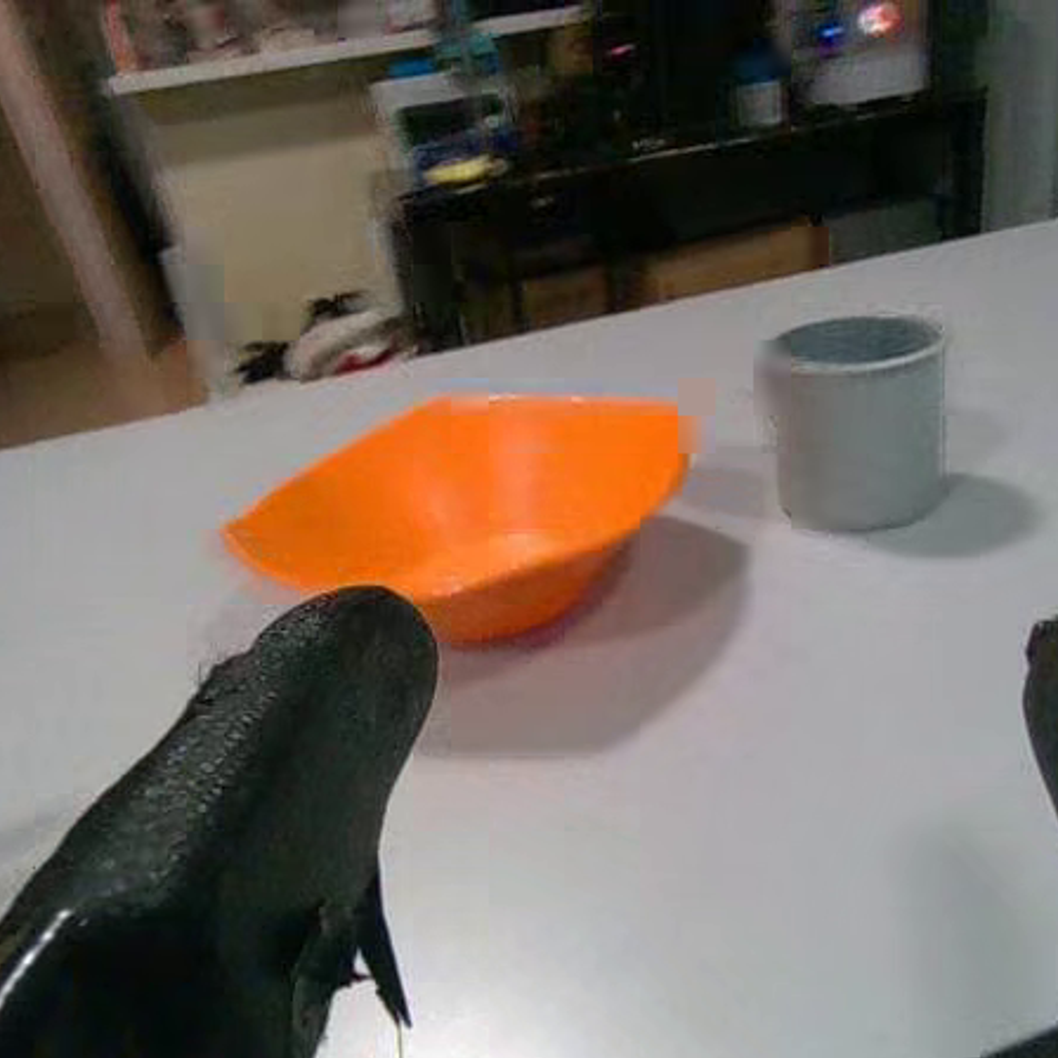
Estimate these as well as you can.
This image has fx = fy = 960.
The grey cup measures 8 centimeters across.
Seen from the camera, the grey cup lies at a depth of 40 centimeters.
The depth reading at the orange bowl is 46 centimeters.
